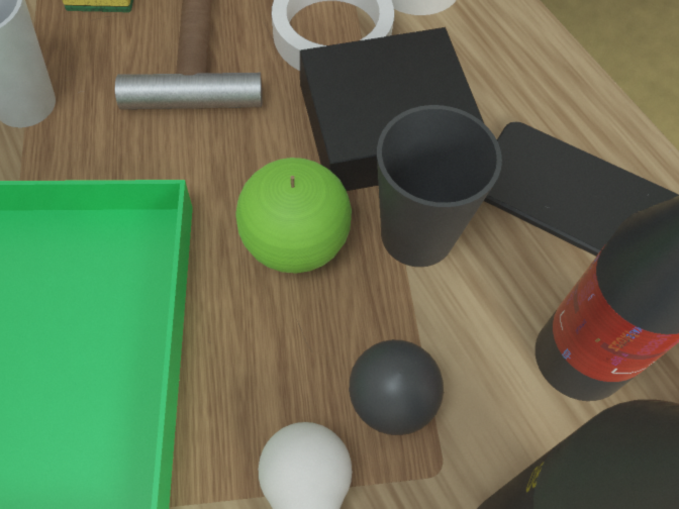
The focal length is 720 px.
The depth at the hammer at (190,74) is 54.9 centimeters.
As the crow flies, point (88,493) to the box at (375,94) is 32.9 centimeters.
Depth-wise, of the box at (375,94) and point (88,493), the nearer is point (88,493).
The estimated depth of point (130,189) from the camera is 49.4 centimeters.
Out of point (552,1) and point (6,176), the one further from the camera is point (552,1).
Point (338,31) lies at roughly 60.9 centimeters from the camera.
Of point (257,428) and point (611,167), the more distant from the viewpoint is point (611,167).
